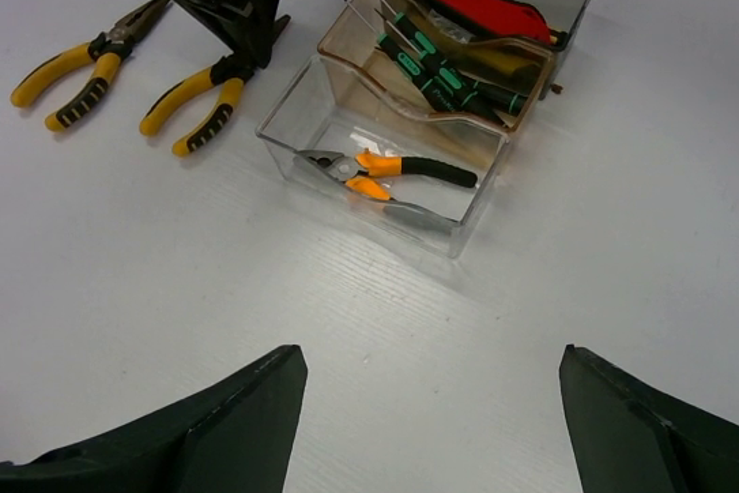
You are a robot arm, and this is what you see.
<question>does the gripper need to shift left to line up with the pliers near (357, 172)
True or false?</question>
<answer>True.</answer>
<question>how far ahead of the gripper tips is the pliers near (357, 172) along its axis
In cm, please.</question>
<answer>25 cm.</answer>
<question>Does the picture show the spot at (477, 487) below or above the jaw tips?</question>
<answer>Below.</answer>
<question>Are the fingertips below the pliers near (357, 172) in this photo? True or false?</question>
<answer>True.</answer>
